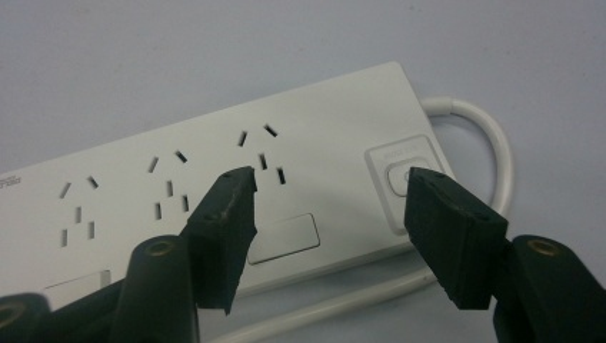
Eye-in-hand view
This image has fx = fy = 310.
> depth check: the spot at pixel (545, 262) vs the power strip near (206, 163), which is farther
The power strip near (206, 163)
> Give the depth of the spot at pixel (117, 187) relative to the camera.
Approx. 14 centimeters
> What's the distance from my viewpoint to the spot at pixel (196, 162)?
Approx. 14 centimeters
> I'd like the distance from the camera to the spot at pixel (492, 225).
Approx. 7 centimeters
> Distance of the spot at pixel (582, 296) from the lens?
Approx. 5 centimeters
